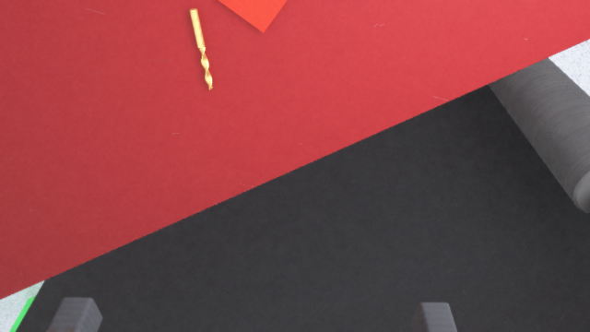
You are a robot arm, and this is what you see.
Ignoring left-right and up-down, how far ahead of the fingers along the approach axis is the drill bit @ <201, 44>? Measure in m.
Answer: 0.291 m.
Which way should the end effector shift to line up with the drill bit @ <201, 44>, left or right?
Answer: Left.
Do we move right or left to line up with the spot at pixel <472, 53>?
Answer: Right.
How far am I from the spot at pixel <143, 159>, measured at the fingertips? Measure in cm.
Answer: 38.3 cm.
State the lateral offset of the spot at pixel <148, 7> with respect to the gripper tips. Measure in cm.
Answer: Left: 11.8 cm.
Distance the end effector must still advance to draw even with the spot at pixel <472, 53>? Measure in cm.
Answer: 29.5 cm.
